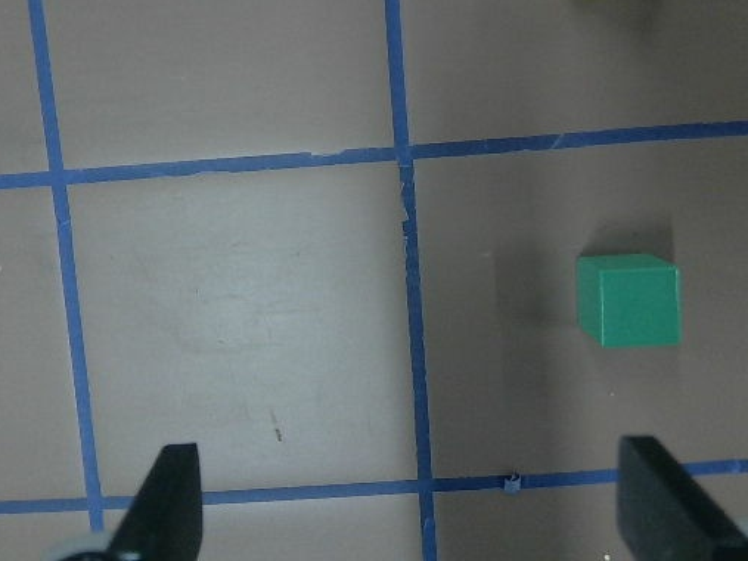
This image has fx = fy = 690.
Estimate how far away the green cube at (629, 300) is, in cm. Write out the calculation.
Actual size ≈ 6.4 cm
Opposite edges: (577, 300), (679, 300)
Size in the image = 679 − 577 = 102 px
Distance = focal length × actual size ÷ size in the image = 690 × 6.4 ÷ 102 = 43.3 cm
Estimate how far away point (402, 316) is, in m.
0.49
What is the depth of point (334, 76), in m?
0.46
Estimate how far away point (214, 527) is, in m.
0.52
